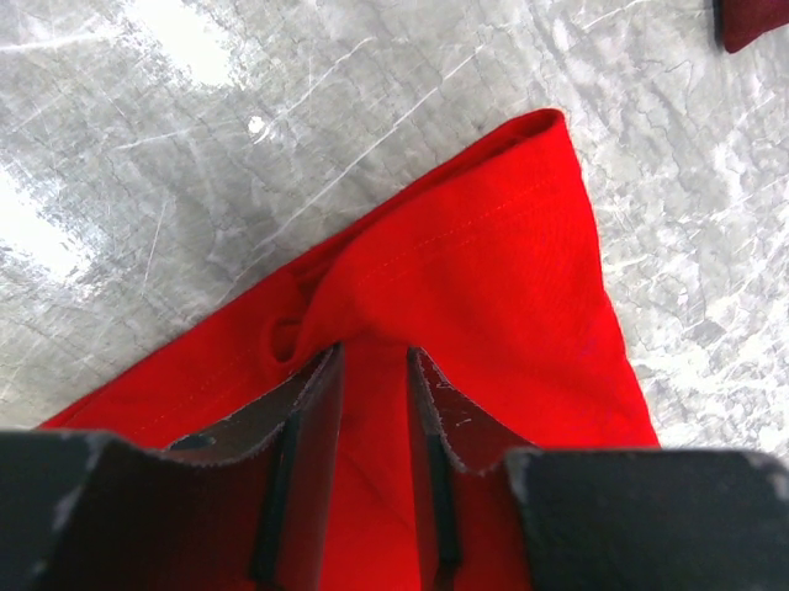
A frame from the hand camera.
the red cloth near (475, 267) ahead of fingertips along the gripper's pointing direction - 2.8 centimeters
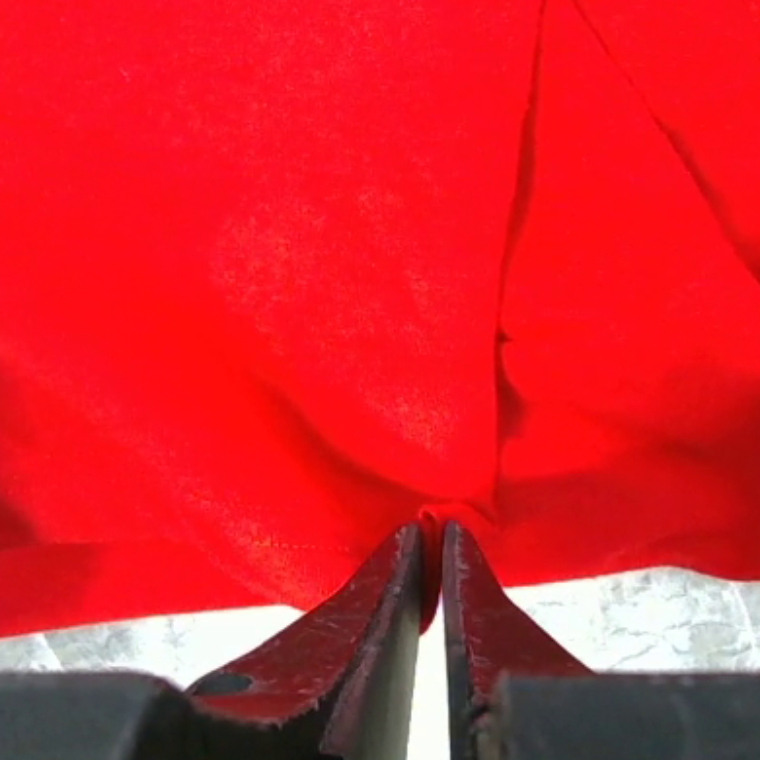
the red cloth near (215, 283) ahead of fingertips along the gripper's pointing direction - 4.9 centimeters
